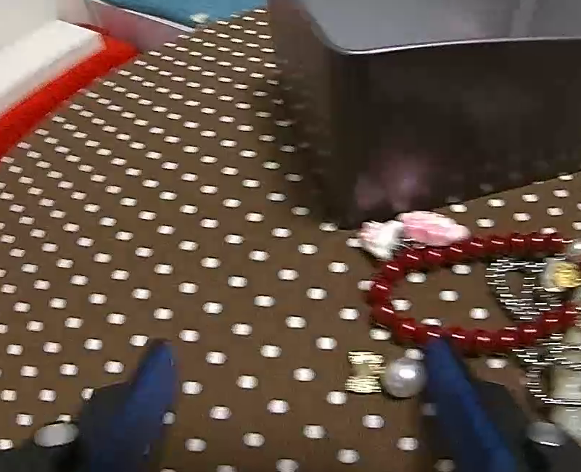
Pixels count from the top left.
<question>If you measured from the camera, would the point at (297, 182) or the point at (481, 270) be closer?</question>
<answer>The point at (481, 270).</answer>
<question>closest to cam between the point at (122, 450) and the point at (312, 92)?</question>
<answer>The point at (122, 450).</answer>
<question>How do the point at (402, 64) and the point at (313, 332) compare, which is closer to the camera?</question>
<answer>The point at (402, 64).</answer>
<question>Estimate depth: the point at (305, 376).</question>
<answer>0.122 m.</answer>
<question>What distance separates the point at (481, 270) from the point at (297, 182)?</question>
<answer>0.075 m.</answer>
